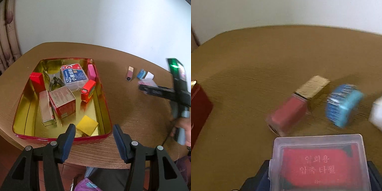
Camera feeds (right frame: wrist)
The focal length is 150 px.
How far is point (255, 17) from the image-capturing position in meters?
0.470

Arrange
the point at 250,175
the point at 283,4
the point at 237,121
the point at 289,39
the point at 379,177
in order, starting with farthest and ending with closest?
the point at 283,4 > the point at 289,39 > the point at 237,121 > the point at 250,175 > the point at 379,177

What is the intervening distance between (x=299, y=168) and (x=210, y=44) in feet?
1.865

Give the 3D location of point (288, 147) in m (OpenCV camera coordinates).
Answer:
(0.001, 0.036, 0.106)

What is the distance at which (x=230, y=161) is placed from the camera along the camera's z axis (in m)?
0.143

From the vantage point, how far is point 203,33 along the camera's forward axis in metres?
0.686

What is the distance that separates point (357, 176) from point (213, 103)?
8.53 inches

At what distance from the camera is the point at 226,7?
502mm

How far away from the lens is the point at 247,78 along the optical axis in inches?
9.63

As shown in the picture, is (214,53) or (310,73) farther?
(214,53)

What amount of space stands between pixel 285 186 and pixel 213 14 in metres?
0.716

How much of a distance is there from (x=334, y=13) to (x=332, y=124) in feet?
1.029

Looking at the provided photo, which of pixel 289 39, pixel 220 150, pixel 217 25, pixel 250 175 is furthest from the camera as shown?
pixel 217 25

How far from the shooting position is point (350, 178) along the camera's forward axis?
7.8 cm

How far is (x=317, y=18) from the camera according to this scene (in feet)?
1.217

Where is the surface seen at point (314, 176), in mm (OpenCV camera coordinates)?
(16, 49, 84)

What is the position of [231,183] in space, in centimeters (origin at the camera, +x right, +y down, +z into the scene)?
(-5.7, 7.9, 12.5)

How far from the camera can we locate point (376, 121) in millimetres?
127

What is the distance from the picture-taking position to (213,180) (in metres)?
0.131

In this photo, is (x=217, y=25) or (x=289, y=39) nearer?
(x=289, y=39)

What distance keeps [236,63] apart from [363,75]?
0.774ft

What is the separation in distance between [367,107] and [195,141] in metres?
0.218

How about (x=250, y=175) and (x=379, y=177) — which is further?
(x=250, y=175)
